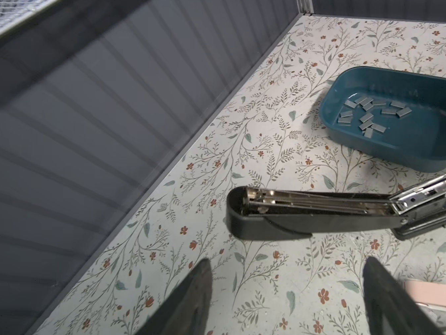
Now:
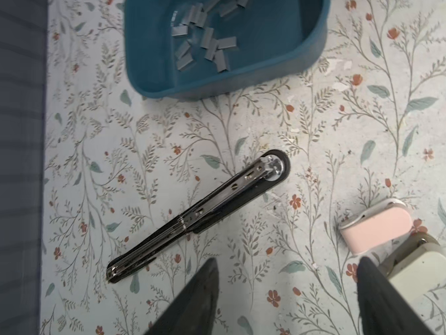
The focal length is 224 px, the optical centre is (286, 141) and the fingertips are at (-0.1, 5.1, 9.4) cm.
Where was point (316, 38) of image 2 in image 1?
[441, 162]
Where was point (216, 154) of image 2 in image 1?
[333, 180]
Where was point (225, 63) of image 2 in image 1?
[371, 136]
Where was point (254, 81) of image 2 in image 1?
[383, 157]
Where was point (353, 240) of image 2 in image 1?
[415, 289]
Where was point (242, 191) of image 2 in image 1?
[346, 211]
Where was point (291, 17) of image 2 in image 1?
[427, 140]
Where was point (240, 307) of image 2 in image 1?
[294, 285]
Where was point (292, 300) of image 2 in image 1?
[337, 307]
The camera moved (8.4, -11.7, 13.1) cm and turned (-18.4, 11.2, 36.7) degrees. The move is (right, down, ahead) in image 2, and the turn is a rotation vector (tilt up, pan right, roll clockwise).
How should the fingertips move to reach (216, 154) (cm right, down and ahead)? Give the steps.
In image 1: (333, 180)
Lens distortion: small
With the camera's turn undone = (333, 180) rotated by (18.4, -11.2, -36.7) degrees = (283, 90)
Parallax in x = 283 - 216 = 67 px
Pixels from centre = 283 - 286 = -3 px
Depth = (focal length * move right - pixels from centre * move ahead) / parallax = (224 * 8.4 - (-3) * 13.1) / 67 = (1881.6 - (-39.3)) / 67 = 1920.9 / 67 = 28.7 cm
Right of the camera ≈ -9.0 cm
Down from the camera ≈ 1.5 cm
Offset = (right, down, depth) - fingertips = (-9.0, 1.5, 28.7) - (-0.1, 5.1, 9.4) = (-8.9, -3.6, 19.3) cm
Would the fingertips close on that exact spot? no
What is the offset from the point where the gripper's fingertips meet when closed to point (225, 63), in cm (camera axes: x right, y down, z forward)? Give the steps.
In image 1: (371, 136)
Lens distortion: small
With the camera's turn undone = (371, 136) rotated by (18.4, -11.2, -36.7) degrees = (288, 28)
Parallax in x = 288 - 225 = 63 px
Pixels from centre = 288 - 286 = 2 px
Depth = (focal length * move right - pixels from centre * move ahead) / parallax = (224 * 8.4 - 2 * 13.1) / 63 = (1881.6 - 26.2) / 63 = 1855.4 / 63 = 29.5 cm
Right of the camera ≈ -8.1 cm
Down from the camera ≈ -9.6 cm
Offset = (right, down, depth) - fingertips = (-8.1, -9.6, 29.5) - (-0.1, 5.1, 9.4) = (-8.0, -14.7, 20.1) cm
Would the fingertips close on that exact spot? no
